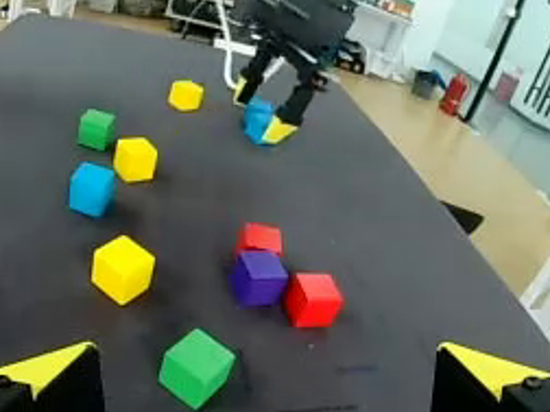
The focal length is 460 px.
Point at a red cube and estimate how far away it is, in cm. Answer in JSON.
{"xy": [311, 293], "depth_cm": 32.8}
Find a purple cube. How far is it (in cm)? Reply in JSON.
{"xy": [258, 275], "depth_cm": 32.6}
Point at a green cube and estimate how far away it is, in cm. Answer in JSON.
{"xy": [195, 369], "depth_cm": 23.7}
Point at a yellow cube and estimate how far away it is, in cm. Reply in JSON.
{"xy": [123, 269], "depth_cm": 28.3}
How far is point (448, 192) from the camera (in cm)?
279.6
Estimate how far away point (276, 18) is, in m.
0.49
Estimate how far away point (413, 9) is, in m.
4.86
